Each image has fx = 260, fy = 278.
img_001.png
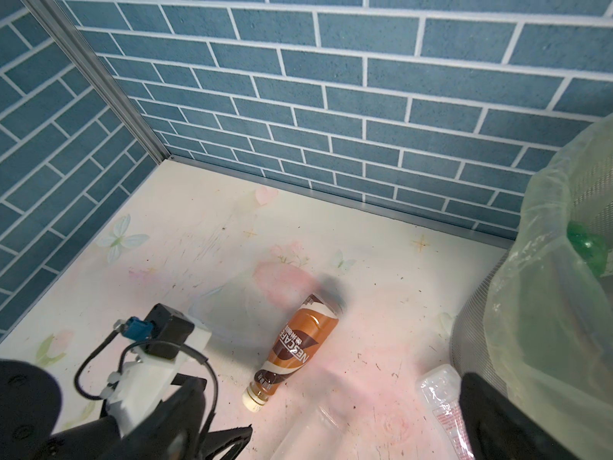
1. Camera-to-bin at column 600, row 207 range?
Roughly 228 mm
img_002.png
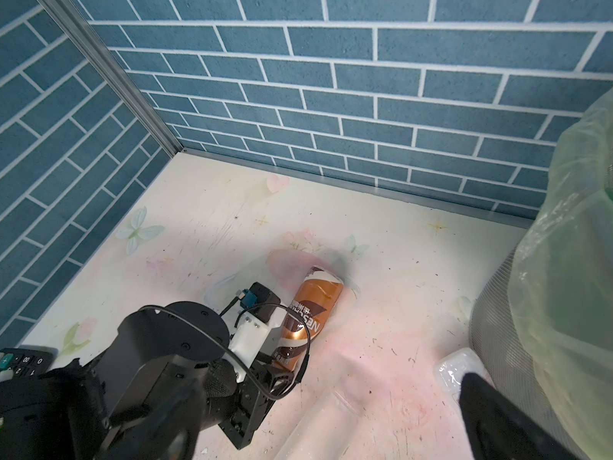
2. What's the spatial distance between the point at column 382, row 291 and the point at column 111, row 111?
Roughly 671 mm
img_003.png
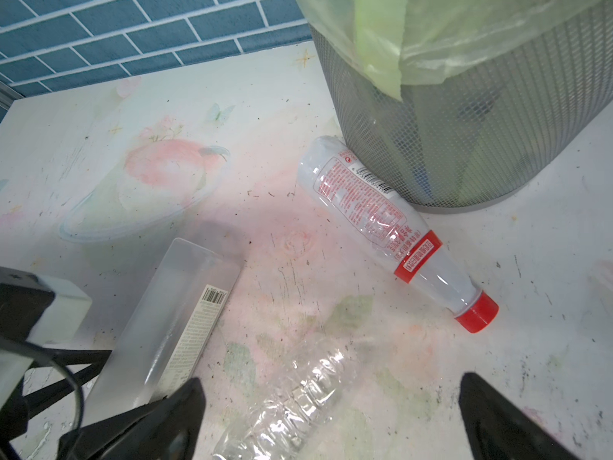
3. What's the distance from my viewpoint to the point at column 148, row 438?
Roughly 68 mm
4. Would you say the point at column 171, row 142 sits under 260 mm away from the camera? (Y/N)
N
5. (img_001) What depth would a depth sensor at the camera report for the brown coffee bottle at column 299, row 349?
Roughly 349 mm
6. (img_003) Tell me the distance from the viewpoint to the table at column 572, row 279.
Roughly 194 mm
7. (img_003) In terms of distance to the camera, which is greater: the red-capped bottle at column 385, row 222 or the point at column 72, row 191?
The point at column 72, row 191
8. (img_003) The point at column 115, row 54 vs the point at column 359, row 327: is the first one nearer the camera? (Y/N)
N
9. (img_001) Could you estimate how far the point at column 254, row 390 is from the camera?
Roughly 352 mm
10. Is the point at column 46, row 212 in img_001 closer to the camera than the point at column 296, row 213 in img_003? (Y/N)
N
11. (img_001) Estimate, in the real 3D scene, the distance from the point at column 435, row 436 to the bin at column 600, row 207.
Roughly 307 mm
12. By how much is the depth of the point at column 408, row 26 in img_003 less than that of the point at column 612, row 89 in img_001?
138 mm
